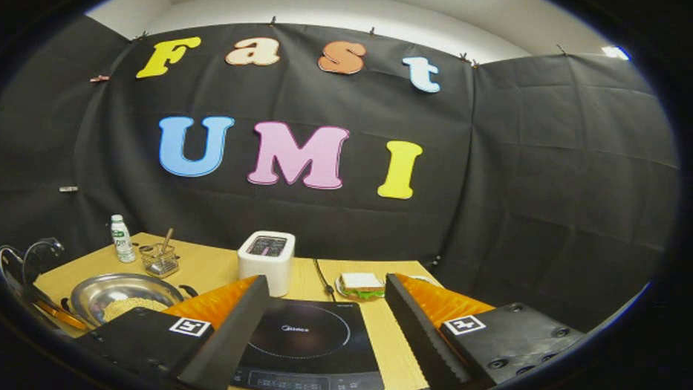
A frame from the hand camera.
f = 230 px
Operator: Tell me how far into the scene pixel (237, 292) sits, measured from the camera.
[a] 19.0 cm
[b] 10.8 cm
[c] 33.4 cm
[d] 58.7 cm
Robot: b
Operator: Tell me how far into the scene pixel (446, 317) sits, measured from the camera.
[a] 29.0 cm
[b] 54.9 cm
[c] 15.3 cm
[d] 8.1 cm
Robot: d
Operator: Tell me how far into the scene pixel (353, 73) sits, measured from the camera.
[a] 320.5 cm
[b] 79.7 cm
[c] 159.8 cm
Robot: b
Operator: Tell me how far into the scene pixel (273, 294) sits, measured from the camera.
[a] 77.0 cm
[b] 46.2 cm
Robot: b
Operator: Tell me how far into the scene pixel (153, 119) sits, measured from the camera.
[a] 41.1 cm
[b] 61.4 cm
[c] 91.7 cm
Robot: b
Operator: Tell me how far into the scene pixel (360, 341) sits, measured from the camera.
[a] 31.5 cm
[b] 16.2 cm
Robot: a
